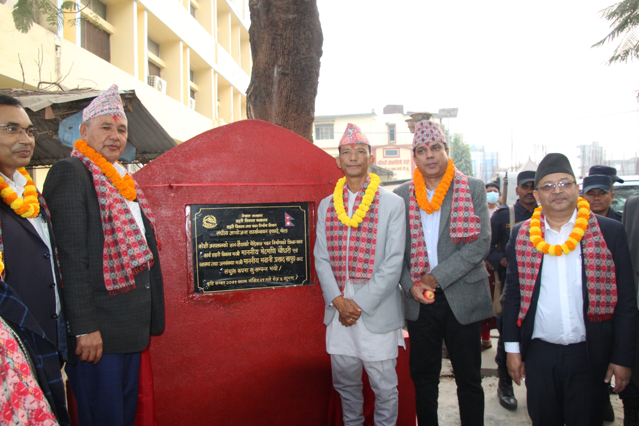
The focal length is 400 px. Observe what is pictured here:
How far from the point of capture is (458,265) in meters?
2.45

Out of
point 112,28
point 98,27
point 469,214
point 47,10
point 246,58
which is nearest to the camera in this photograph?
point 469,214

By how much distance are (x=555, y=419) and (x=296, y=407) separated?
166cm

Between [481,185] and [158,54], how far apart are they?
12.1 meters

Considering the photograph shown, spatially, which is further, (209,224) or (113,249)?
(209,224)

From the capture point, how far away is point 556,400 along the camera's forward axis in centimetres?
215

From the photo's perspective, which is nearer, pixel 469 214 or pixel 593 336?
pixel 593 336

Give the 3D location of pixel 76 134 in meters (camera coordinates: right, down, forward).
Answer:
(-3.33, -1.08, 5.43)

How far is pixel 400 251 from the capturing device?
2523 mm

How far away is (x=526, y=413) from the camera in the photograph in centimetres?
332

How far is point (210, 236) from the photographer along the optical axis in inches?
105

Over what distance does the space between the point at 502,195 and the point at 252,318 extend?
786 cm

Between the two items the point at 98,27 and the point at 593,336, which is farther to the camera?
the point at 98,27

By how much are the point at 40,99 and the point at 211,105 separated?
35.0 ft

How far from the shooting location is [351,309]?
2453 millimetres

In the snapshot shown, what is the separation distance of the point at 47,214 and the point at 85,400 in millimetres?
1010

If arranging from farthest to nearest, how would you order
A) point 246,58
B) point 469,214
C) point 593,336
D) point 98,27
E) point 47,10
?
point 246,58
point 98,27
point 47,10
point 469,214
point 593,336

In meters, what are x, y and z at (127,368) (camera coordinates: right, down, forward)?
(-1.08, 0.88, 2.24)

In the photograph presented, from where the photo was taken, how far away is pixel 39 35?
6652mm

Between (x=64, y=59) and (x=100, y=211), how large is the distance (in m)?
6.91

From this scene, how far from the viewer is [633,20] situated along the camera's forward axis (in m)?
3.88

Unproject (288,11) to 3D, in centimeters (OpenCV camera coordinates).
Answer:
(-30, -193, 379)

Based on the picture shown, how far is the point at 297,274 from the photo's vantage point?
288cm
